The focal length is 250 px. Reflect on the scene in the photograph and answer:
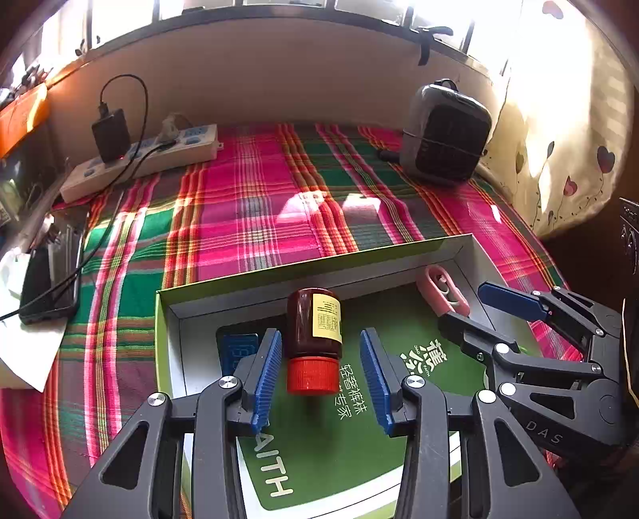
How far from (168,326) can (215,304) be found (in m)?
0.033

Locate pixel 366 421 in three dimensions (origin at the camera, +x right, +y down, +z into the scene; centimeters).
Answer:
(2.8, 8.7, 12.2)

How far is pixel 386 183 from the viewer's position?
27.6 centimetres

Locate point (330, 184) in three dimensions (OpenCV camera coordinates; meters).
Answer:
(0.013, -0.095, 0.257)

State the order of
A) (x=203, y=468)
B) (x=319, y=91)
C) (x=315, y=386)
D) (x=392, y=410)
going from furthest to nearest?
1. (x=319, y=91)
2. (x=315, y=386)
3. (x=392, y=410)
4. (x=203, y=468)

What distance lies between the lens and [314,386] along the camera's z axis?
108 millimetres

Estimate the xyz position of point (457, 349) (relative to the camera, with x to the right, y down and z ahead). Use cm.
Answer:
(10.3, 5.8, 15.5)

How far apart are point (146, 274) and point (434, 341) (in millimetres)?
223

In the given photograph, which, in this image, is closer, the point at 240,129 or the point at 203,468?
the point at 203,468

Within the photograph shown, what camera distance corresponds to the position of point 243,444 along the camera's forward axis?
106mm

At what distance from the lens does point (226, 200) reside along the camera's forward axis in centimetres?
22.1

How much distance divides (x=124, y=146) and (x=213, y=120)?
0.513ft

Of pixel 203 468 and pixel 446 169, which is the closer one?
pixel 203 468

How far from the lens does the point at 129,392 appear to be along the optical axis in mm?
108

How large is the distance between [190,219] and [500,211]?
16.26 inches

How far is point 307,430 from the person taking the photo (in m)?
0.116

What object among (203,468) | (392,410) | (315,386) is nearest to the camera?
(203,468)

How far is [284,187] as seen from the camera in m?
0.244

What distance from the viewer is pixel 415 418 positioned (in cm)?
6.4

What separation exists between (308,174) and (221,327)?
0.639ft

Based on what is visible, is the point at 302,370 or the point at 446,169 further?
the point at 446,169

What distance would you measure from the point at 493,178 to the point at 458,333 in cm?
39.2

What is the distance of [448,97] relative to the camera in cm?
20.2
